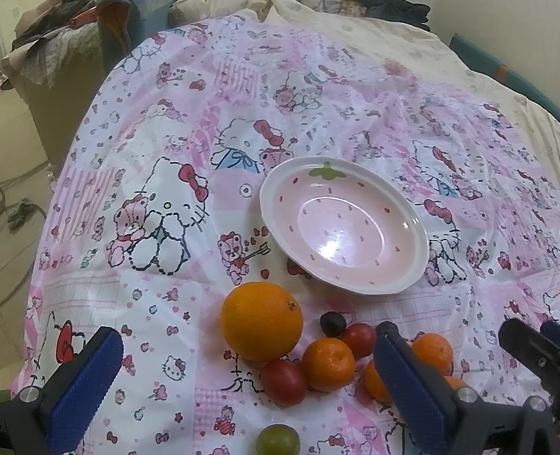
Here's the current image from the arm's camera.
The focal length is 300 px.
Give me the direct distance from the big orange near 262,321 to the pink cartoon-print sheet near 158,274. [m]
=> About 0.097 metres.
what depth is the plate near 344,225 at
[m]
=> About 0.340 metres.
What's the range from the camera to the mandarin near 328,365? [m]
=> About 0.201 metres.
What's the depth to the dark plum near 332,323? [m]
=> About 0.241 metres.
